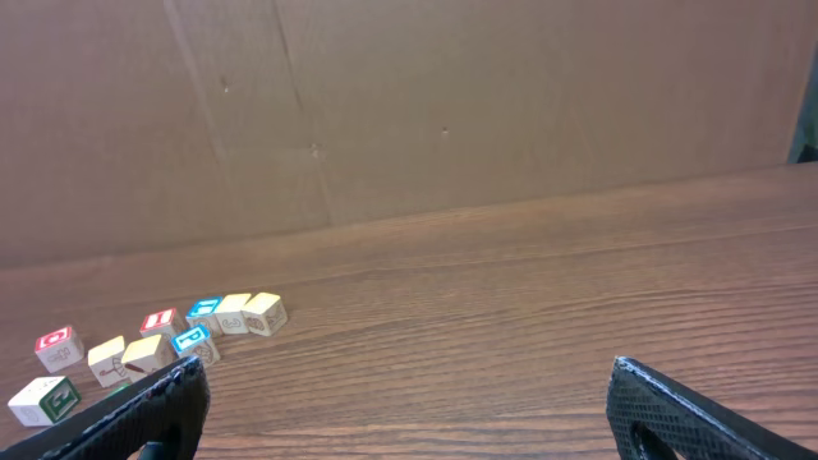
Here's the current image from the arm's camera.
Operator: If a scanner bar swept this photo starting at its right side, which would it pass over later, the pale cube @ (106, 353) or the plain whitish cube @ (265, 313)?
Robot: The pale cube
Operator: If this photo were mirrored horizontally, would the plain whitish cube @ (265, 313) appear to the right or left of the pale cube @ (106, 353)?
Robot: Left
